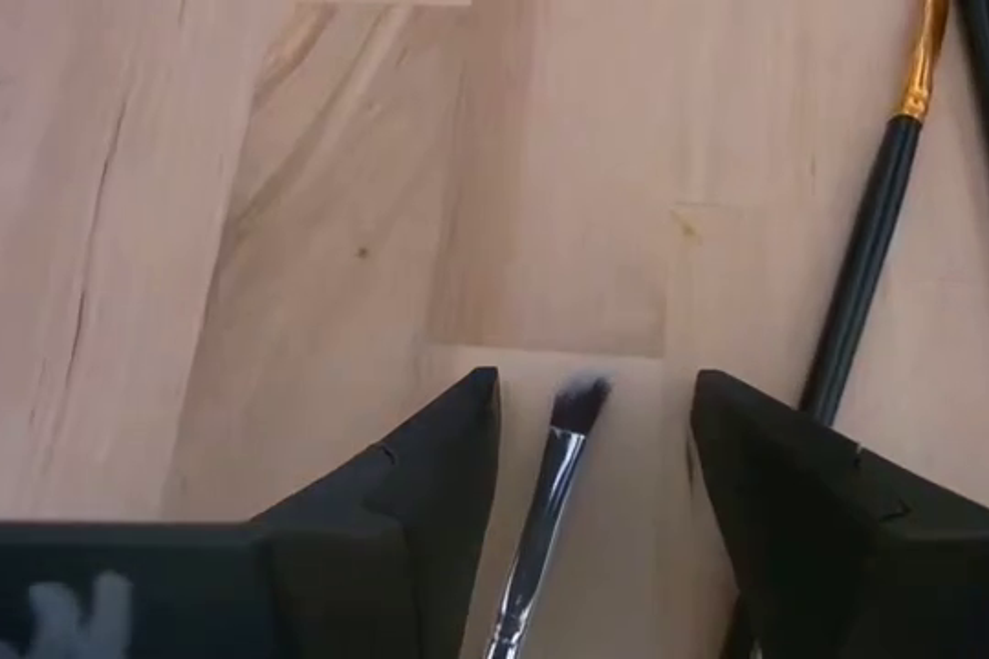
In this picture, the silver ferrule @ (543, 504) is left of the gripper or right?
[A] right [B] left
[B] left
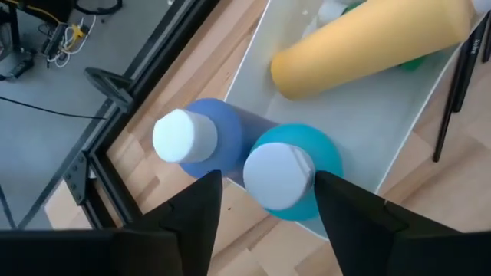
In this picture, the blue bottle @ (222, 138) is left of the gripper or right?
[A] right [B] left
[B] left
